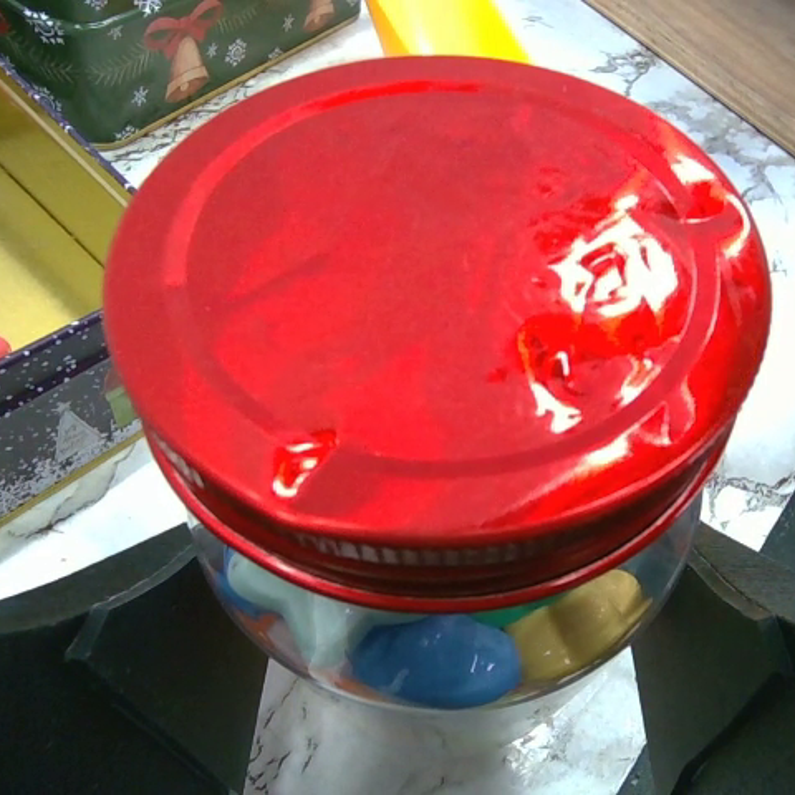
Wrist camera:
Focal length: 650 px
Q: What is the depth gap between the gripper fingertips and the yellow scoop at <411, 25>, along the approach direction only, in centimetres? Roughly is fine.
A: 18 cm
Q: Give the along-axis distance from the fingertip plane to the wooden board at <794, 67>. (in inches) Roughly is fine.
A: 14 in
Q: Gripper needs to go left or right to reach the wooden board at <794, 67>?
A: right
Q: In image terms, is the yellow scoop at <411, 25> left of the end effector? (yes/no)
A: yes
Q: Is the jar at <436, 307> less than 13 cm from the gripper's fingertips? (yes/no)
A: yes
